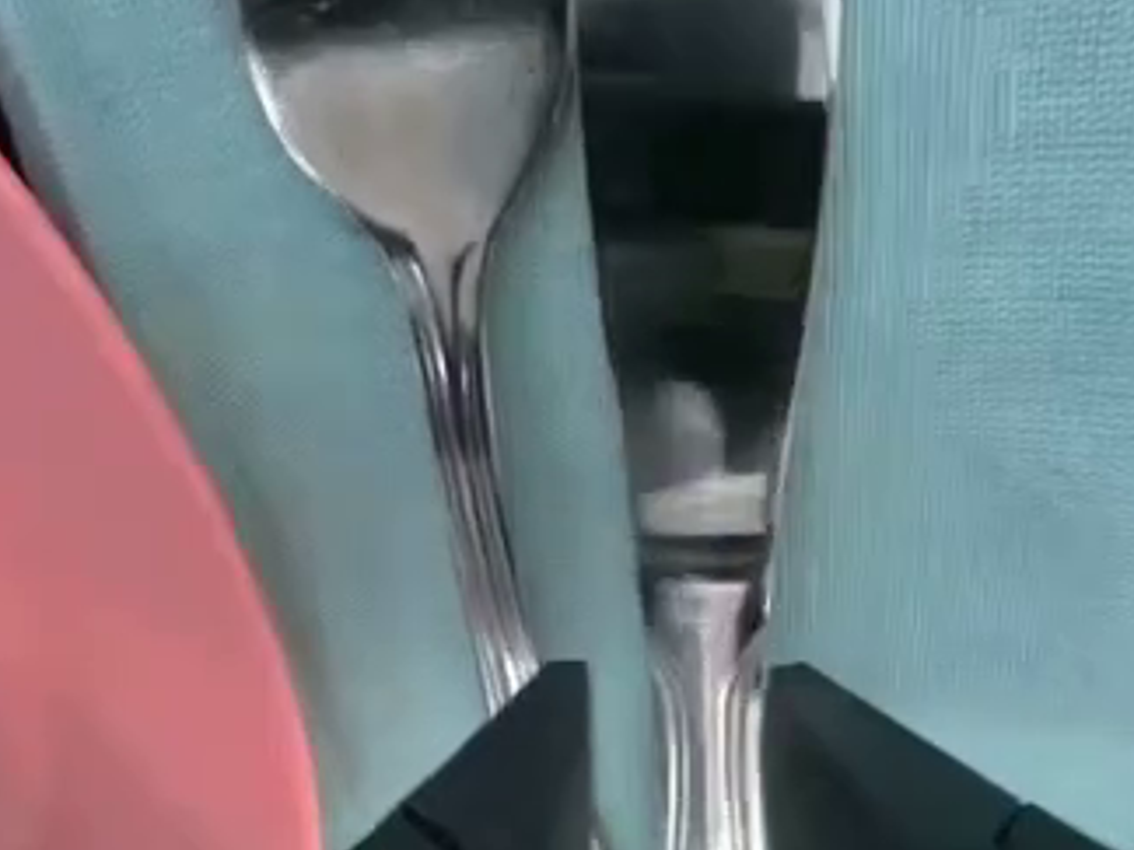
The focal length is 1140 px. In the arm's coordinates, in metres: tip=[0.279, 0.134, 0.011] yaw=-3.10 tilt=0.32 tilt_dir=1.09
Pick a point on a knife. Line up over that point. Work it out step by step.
Knife: pixel (687, 571)
Spot straight below the gripper: (707, 713)
Error right in the image ≈ -0.002 m
Error up in the image ≈ 0.016 m
Image right, in the arm's axes = (cos(yaw), sin(yaw)) = (cos(-3.10), sin(-3.10)) = (-0.999, -0.042)
Image up, in the arm's axes = (-sin(yaw), cos(yaw)) = (0.042, -0.999)
Move = error right · image right + error up · image up = -0.002 · (-0.999, -0.042) + 0.016 · (0.042, -0.999) = (0.003, -0.016) m
Target = tip + move = (0.279, 0.134) + (0.003, -0.016) = (0.282, 0.118) m
Length of the move = √(0.003² + (-0.016)²) = 0.016 m
Lined up already (within 0.02 m)? 0.016 < 0.02, so yes
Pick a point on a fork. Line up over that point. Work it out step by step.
Fork: pixel (393, 117)
Spot straight below the gripper: (707, 713)
Error right in the image ≈ -0.026 m
Error up in the image ≈ 0.055 m
Image right, in the arm's axes = (cos(yaw), sin(yaw)) = (cos(-3.10), sin(-3.10)) = (-0.999, -0.042)
Image up, in the arm's axes = (-sin(yaw), cos(yaw)) = (0.042, -0.999)
Move = error right · image right + error up · image up = -0.026 · (-0.999, -0.042) + 0.055 · (0.042, -0.999) = (0.028, -0.054) m
Target = tip + move = (0.279, 0.134) + (0.028, -0.054) = (0.307, 0.080) m
Length of the move = √(0.028² + (-0.054)²) = 0.061 m
Lined up already (within 0.02 m)? 0.061 ≥ 0.02, so no
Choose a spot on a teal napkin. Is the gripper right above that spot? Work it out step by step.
Teal napkin: pixel (1125, 362)
Spot straight below the gripper: (707, 713)
Error right in the image ≈ 0.032 m
Error up in the image ≈ 0.036 m
Image right, in the arm's axes = (cos(yaw), sin(yaw)) = (cos(-3.10), sin(-3.10)) = (-0.999, -0.042)
Image up, in the arm's axes = (-sin(yaw), cos(yaw)) = (0.042, -0.999)
Move = error right · image right + error up · image up = 0.032 · (-0.999, -0.042) + 0.036 · (0.042, -0.999) = (-0.030, -0.037) m
Target = tip + move = (0.279, 0.134) + (-0.030, -0.037) = (0.249, 0.097) m
Length of the move = √((-0.030)² + (-0.037)²) = 0.048 m
Lined up (within 0.02 m)? 0.048 ≥ 0.02, so no
